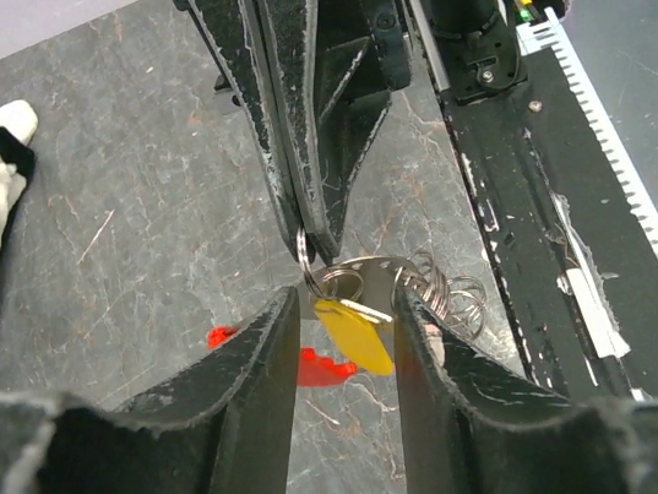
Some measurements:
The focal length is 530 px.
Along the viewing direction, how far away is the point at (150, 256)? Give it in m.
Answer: 0.546 meters or so.
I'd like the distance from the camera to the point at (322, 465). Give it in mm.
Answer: The depth is 408 millimeters.
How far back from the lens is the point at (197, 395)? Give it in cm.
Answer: 8.0 centimeters from the camera.
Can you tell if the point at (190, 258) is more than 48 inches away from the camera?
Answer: No
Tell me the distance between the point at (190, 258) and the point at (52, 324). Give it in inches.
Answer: The distance is about 6.5 inches.
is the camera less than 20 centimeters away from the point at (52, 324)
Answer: No
